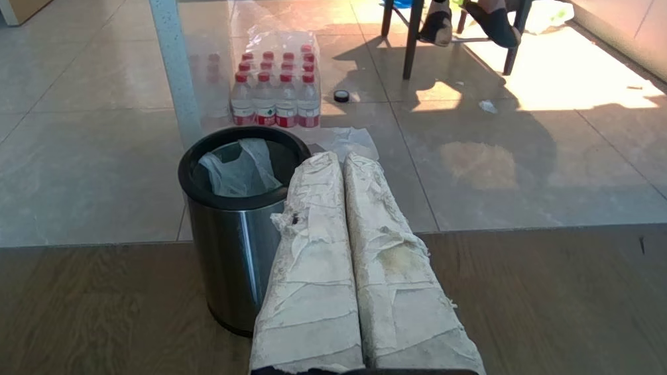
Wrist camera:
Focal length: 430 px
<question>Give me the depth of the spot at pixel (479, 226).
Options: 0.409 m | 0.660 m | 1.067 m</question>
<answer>1.067 m</answer>
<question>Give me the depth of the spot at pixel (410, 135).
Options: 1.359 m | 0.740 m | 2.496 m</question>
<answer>1.359 m</answer>
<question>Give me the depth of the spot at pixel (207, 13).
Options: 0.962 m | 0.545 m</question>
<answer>0.962 m</answer>
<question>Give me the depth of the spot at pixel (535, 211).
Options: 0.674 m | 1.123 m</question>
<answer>1.123 m</answer>
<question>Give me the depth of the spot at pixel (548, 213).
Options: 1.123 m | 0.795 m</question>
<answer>1.123 m</answer>
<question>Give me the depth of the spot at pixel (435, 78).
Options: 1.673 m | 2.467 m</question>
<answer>1.673 m</answer>
